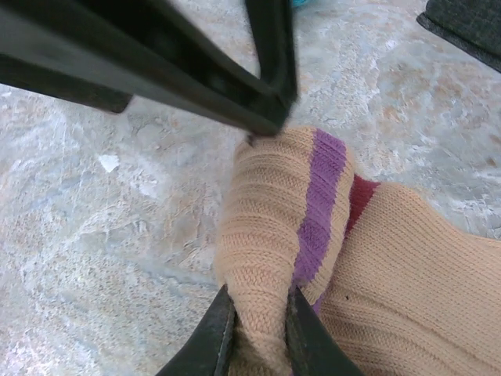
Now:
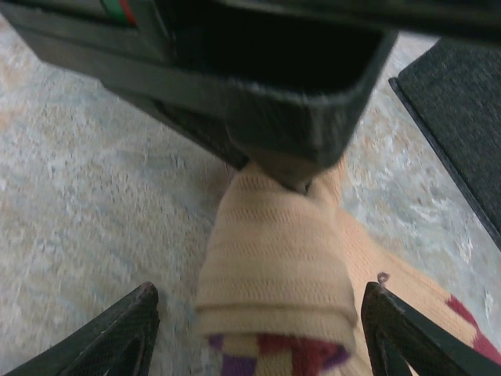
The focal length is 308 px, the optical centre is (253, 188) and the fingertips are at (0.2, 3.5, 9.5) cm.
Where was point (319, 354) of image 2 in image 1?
out of view
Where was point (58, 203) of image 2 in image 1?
[28, 304]
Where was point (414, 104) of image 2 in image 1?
[460, 33]
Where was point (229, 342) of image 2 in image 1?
out of view
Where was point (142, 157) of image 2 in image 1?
[103, 234]
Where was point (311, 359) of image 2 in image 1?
out of view
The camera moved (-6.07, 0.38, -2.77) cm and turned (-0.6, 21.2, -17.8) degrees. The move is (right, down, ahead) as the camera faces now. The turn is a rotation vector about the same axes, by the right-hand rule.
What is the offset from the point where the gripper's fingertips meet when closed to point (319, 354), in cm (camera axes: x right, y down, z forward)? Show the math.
Same point in image 1: out of view, so can't triangulate
Depth by eye ≈ 7.7 cm
Right of the camera = (x − centre x) × depth / focal length = (319 − 253) × 7.7 / 308 = 1.6 cm
Down from the camera = (y − centre y) × depth / focal length = (354 − 188) × 7.7 / 308 = 4.2 cm
Offset = (right, down, depth) − fingertips = (1.6, 4.2, 7.7) − (0.2, 3.5, 9.5) = (1.4, 0.7, -1.8) cm
Would closing now pinch that exact spot? yes
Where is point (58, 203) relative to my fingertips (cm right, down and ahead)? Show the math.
Same point in image 1: (28, 304)
Lens distortion: small
Without the rotation = (28, 304) rotated by (0.6, -21.2, 17.8) degrees = (-272, 224)
Shift in x = -272 − 58 = -330 px
Pixels from centre = -272 − 253 = -525 px
Depth = (focal length × move right − pixels from centre × move ahead) / shift = (308 × (-6.07) − (-525) × (-2.77)) / (-330) = (-1869.56 − 1454.25) / (-330) = -3323.81 / (-330) = 10.1 cm
Right of the camera = (x − centre x) × depth / focal length = (58 − 253) × 10.1 / 308 = -6.4 cm
Down from the camera = (y − centre y) × depth / focal length = (203 − 188) × 10.1 / 308 = 0.5 cm
Offset = (right, down, depth) − fingertips = (-6.4, 0.5, 10.1) − (0.2, 3.5, 9.5) = (-6.6, -3.0, 0.6) cm
Would closing now pinch that exact spot? no
